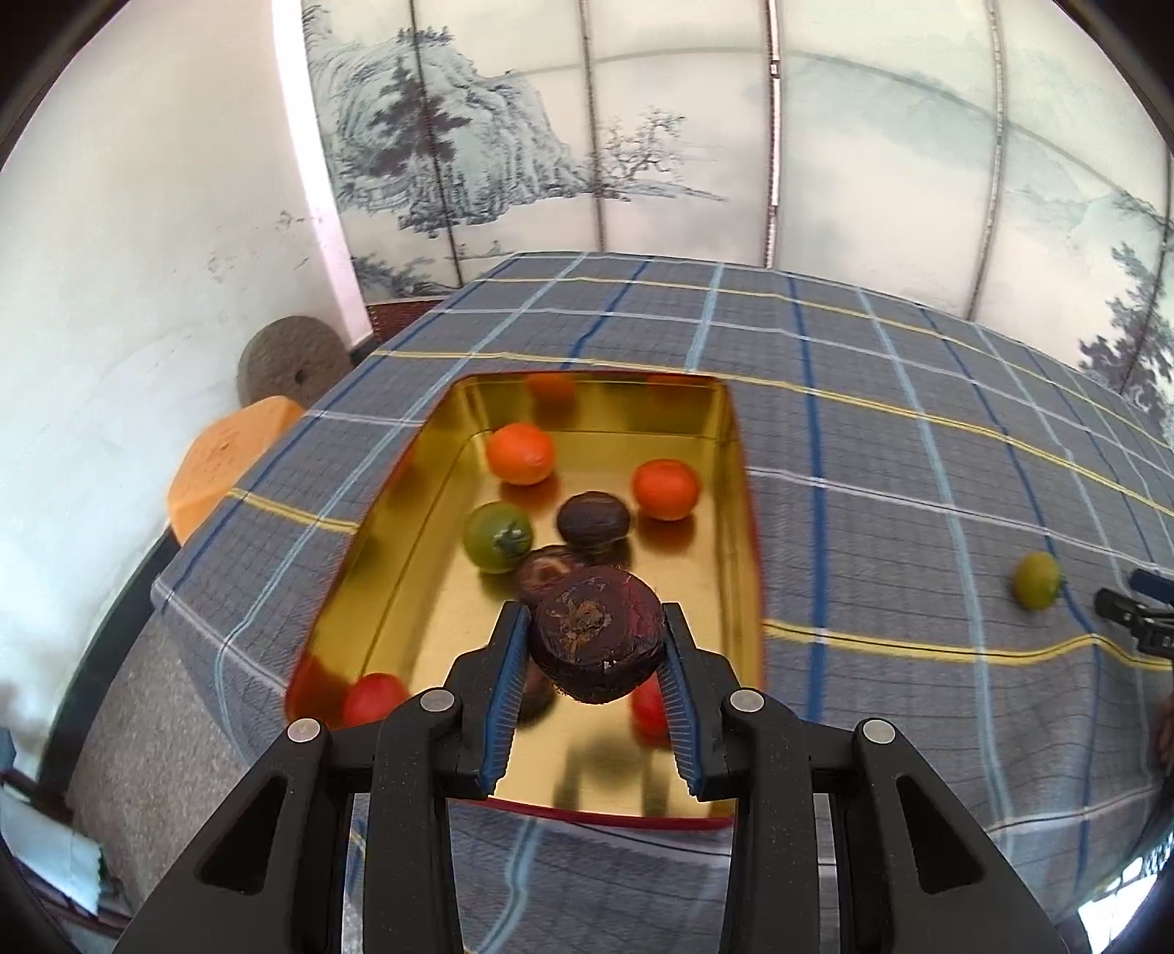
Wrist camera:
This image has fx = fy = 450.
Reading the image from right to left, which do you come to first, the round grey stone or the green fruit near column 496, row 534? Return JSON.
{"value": "the green fruit"}
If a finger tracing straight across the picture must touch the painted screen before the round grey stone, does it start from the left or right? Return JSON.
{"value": "right"}
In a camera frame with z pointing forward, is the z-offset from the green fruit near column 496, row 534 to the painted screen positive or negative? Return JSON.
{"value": "positive"}
